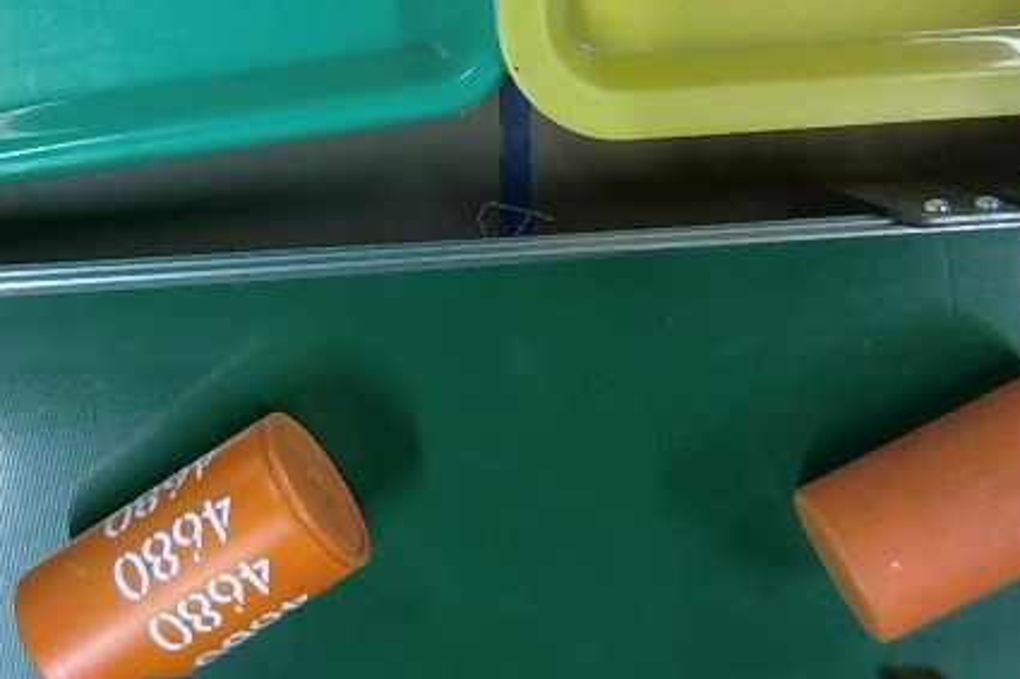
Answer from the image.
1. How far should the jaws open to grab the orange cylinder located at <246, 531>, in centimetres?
Roughly 4.5 centimetres.
